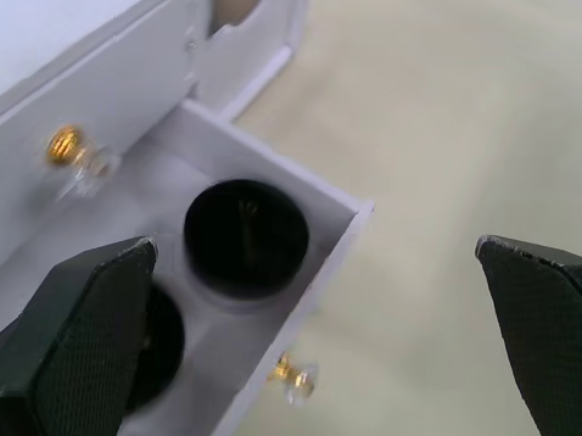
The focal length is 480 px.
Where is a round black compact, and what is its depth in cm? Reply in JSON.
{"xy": [224, 247], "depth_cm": 19.4}
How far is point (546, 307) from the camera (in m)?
0.077
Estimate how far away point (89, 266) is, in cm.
7.6
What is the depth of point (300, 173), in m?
0.209
